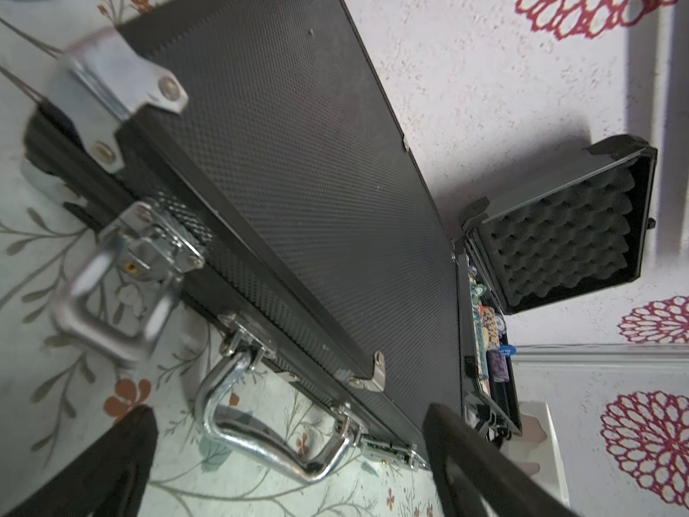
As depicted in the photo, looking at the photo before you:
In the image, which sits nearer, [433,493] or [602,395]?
[433,493]

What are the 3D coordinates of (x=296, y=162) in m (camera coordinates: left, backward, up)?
(0.021, -0.121, 0.038)

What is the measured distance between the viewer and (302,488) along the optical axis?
0.159 meters

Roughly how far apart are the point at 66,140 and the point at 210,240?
0.045m

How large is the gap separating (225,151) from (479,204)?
1.553 feet

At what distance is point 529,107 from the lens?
0.452 meters

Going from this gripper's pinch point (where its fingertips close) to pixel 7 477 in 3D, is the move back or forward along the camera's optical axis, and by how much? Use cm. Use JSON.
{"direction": "back", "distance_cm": 2.7}

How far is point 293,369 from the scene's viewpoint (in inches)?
5.67

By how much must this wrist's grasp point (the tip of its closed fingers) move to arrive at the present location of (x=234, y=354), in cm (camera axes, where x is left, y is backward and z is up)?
(3.2, -2.6, 1.1)

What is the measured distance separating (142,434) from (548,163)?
59.7cm

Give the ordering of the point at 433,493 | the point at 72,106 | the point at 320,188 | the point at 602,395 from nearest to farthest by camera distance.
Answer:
the point at 72,106 < the point at 320,188 < the point at 433,493 < the point at 602,395

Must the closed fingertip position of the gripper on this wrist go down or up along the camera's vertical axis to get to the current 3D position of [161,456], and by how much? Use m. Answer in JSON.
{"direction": "down", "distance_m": 0.022}

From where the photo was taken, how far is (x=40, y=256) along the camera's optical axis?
80 mm

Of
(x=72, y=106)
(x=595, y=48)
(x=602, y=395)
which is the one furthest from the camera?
(x=602, y=395)

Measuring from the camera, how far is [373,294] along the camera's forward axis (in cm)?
16.3

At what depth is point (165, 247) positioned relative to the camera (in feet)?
0.266

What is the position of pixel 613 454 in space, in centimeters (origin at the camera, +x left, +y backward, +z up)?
(-57.3, -73.9, -39.7)

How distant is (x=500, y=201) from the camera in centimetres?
46.2

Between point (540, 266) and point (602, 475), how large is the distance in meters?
0.501

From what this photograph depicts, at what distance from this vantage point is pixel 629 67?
1.340 feet

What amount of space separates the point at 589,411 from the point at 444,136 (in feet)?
2.420

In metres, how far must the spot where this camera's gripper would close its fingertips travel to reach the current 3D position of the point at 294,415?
0.078

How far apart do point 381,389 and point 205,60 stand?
15.2 cm

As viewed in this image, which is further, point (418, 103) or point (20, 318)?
point (418, 103)

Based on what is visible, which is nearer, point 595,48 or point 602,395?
point 595,48

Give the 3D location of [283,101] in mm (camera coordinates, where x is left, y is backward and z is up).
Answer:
(27, -121, 63)

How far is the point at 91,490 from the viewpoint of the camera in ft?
0.184
